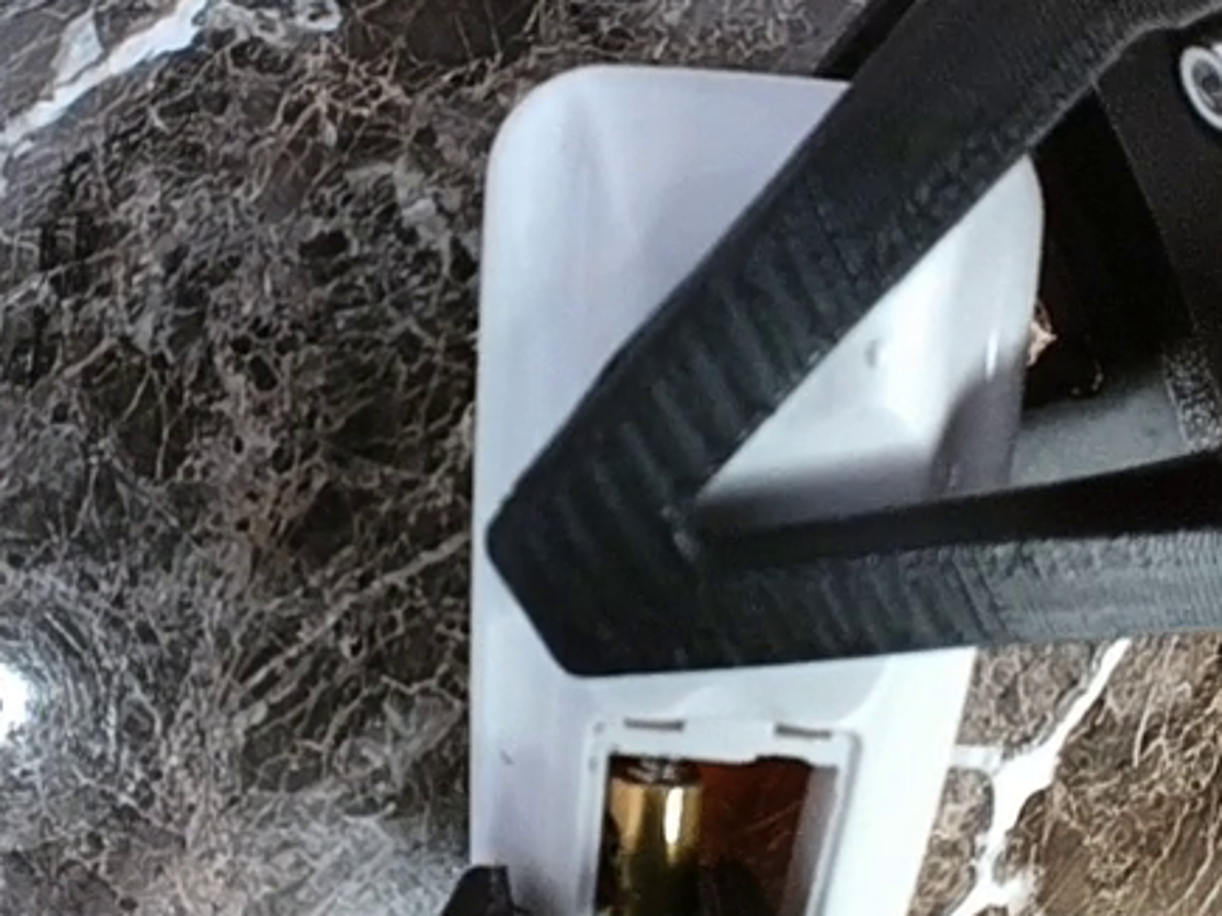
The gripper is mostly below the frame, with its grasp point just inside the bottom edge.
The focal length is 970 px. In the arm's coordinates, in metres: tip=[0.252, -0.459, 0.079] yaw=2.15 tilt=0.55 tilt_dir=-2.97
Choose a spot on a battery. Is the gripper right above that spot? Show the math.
Battery: pixel (653, 793)
Where the gripper would land: (606, 899)
Gap right in the image ~ 0.002 m
Gap up in the image ~ 0.016 m
Image right, in the arm's axes = (cos(yaw), sin(yaw)) = (cos(2.15), sin(2.15)) = (-0.547, 0.837)
Image up, in the arm's axes = (-sin(yaw), cos(yaw)) = (-0.837, -0.547)
Move = gap right * image right + gap up * image up = 0.002 * (-0.547, 0.837) + 0.016 * (-0.837, -0.547) = (-0.014, -0.007) m
Goal = tip + move = (0.252, -0.459) + (-0.014, -0.007) = (0.238, -0.466) m
Distance to move = sqrt((-0.014)**2 + (-0.007)**2) = 0.016 m
Lined up (within 0.02 m)? 0.016 < 0.02, so yes
